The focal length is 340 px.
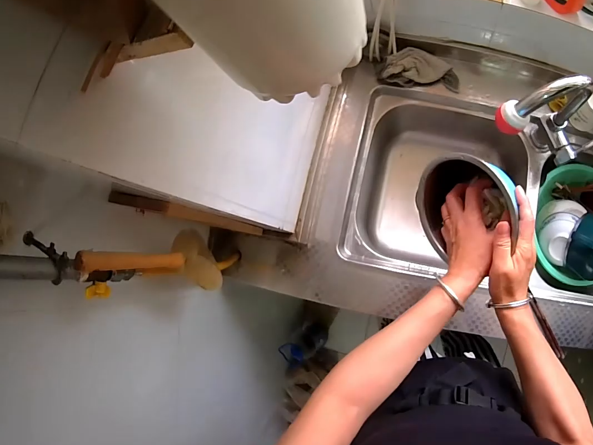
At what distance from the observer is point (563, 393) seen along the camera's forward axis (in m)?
0.268

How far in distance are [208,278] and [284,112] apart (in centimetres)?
27.7

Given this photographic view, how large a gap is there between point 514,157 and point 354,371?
56.4 centimetres

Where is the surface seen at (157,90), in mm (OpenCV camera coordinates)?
(-161, -144, 340)

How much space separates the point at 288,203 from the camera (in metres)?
0.568

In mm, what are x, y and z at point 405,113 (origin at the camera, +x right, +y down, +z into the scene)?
(228, -239, 684)

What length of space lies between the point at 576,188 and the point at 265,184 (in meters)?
0.716

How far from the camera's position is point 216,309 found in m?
0.710

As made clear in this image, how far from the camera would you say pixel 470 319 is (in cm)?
55.0

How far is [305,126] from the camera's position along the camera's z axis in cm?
57.2

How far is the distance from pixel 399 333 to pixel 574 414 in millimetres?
247

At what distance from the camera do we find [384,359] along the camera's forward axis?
34.3 cm

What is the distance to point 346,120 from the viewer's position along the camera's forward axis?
67.7 centimetres

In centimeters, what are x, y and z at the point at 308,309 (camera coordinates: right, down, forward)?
(4.2, 35.3, 136.9)

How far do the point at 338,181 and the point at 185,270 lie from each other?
356 millimetres

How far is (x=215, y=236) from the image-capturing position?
68.2 centimetres

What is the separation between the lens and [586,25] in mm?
356

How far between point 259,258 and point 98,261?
47.7 centimetres
